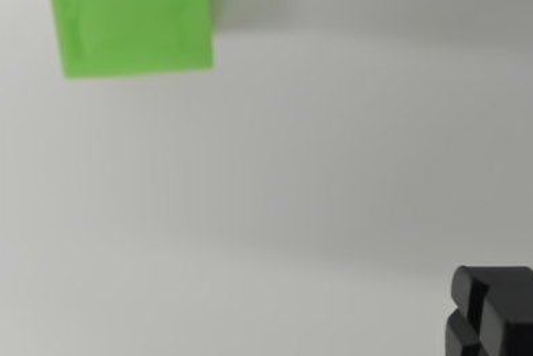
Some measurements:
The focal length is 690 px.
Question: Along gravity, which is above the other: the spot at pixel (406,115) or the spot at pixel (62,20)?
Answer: spot at pixel (62,20)

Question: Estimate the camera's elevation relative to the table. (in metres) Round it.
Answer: 0.28

